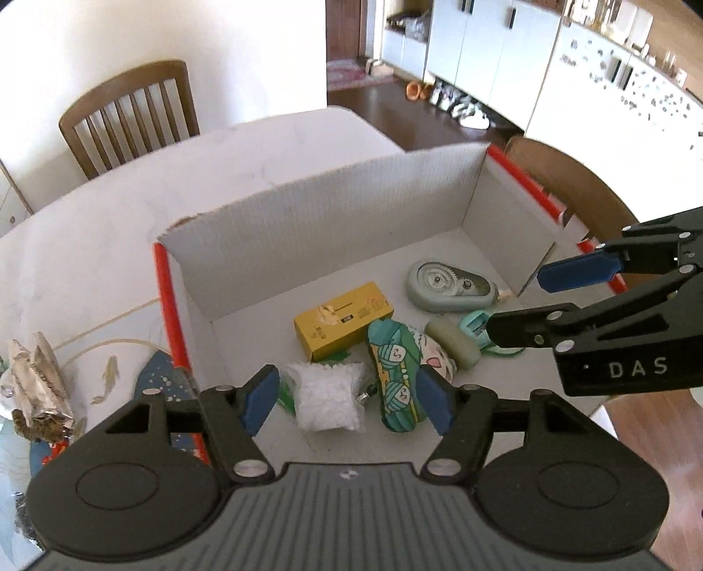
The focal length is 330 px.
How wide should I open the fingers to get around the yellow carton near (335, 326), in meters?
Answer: 0.037 meters
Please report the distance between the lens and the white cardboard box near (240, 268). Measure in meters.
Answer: The camera is 0.238 meters from the white cardboard box near (240, 268).
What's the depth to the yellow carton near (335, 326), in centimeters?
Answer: About 23.5 centimeters from the camera.
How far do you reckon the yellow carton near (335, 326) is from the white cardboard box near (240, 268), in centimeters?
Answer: Approximately 8.3 centimeters.
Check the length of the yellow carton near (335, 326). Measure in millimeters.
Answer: I make the yellow carton near (335, 326) about 71 millimeters.
